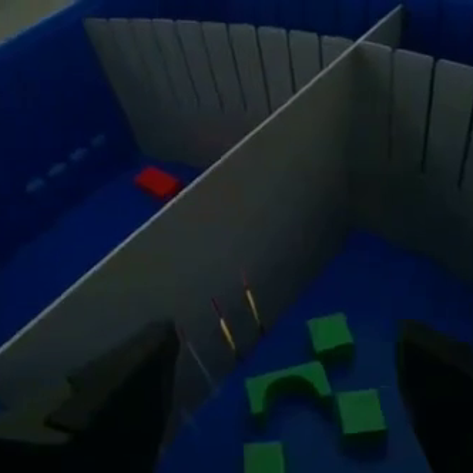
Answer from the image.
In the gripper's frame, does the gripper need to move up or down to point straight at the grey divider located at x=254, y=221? down
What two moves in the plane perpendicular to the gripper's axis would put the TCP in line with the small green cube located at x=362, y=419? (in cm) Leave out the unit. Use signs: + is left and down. [-7.0, 15.8]
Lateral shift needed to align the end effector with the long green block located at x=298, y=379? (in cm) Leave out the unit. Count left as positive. -2.8
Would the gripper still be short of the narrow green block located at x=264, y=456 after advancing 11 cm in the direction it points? yes
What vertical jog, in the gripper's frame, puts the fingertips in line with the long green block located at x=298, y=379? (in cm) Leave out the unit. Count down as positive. 15.0
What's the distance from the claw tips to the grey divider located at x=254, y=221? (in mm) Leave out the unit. 221
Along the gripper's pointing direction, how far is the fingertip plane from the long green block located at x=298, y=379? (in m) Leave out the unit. 0.204
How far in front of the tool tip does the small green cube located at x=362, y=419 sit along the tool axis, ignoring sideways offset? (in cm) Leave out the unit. 16.8
